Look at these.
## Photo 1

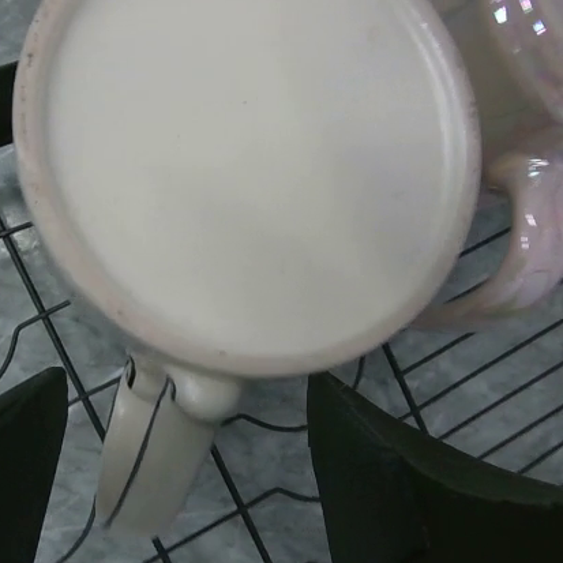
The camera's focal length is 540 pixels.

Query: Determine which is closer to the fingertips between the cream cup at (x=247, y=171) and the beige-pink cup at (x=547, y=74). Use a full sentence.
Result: If you compare the cream cup at (x=247, y=171) and the beige-pink cup at (x=547, y=74), the one nearest the gripper jaws is the cream cup.
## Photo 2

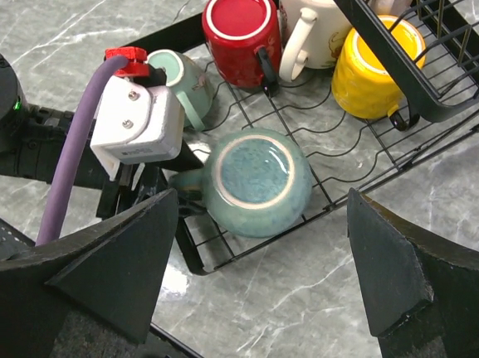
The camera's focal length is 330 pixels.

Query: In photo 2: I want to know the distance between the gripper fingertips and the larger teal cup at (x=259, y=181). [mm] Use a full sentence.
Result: The larger teal cup at (x=259, y=181) lies roughly 145 mm from the fingertips.
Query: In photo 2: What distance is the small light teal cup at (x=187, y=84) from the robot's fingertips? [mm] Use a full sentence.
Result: The Euclidean distance from the gripper fingertips to the small light teal cup at (x=187, y=84) is 259 mm.
